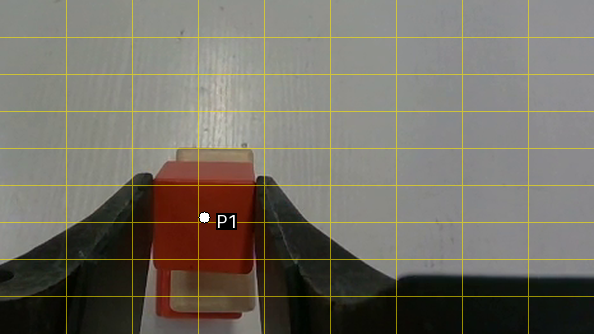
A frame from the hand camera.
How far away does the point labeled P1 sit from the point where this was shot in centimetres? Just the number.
14.4
